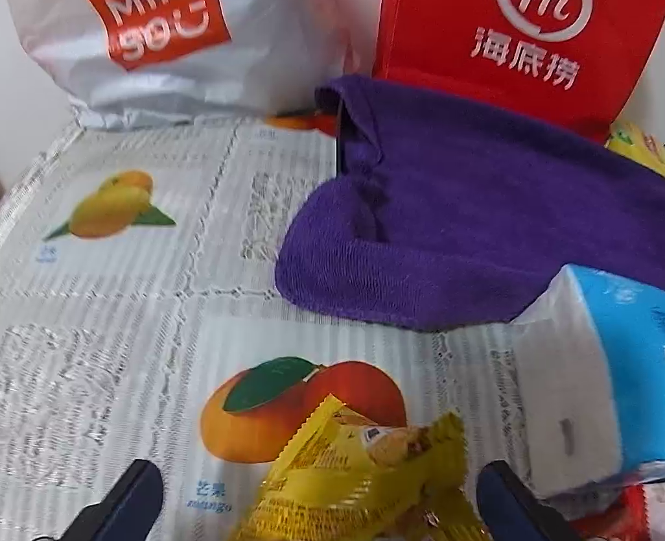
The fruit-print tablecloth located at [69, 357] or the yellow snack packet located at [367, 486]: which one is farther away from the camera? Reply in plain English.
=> Between the fruit-print tablecloth located at [69, 357] and the yellow snack packet located at [367, 486], the object deeper in the scene is the fruit-print tablecloth.
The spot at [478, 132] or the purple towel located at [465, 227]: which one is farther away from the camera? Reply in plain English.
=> Between the spot at [478, 132] and the purple towel located at [465, 227], the object deeper in the scene is the spot at [478, 132].
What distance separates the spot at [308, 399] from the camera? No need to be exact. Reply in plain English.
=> The camera is separated from the spot at [308, 399] by 15 centimetres.
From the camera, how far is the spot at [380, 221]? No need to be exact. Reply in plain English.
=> The depth of the spot at [380, 221] is 22 centimetres.
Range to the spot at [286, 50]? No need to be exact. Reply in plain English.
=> The spot at [286, 50] is at a depth of 26 centimetres.
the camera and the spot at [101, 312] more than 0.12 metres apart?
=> Yes.
